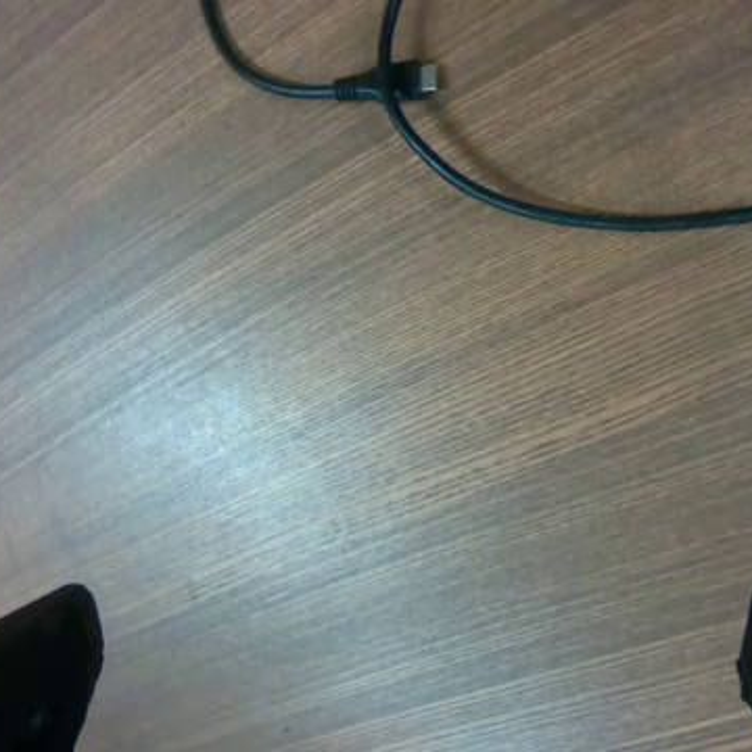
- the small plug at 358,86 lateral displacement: 33 mm left
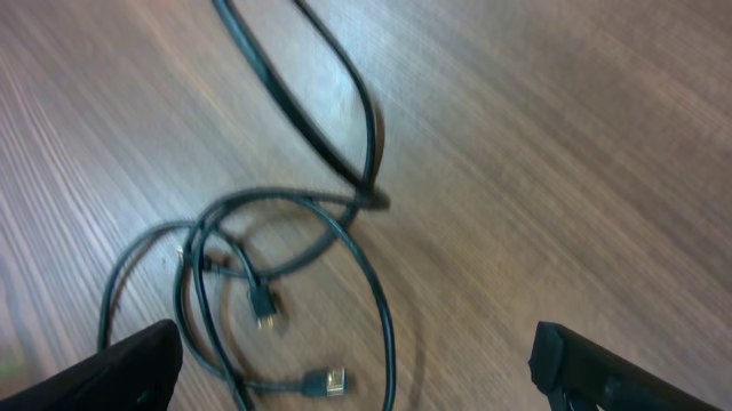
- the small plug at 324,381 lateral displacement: 25 mm left
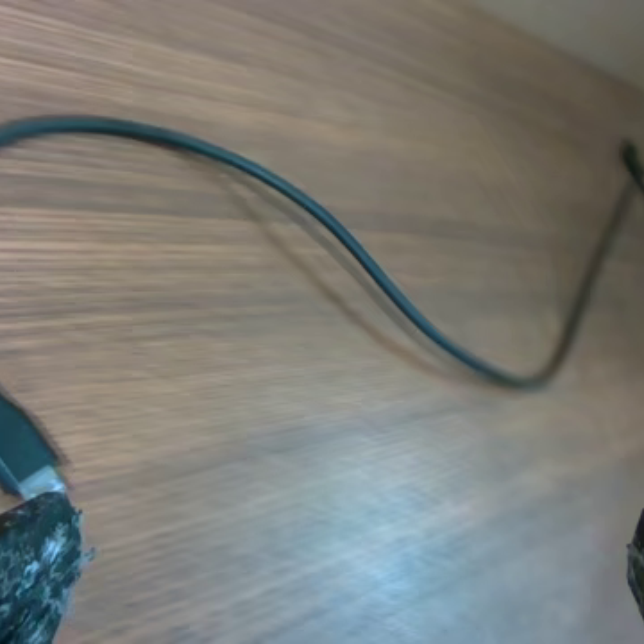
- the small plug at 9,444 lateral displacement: 99 mm left
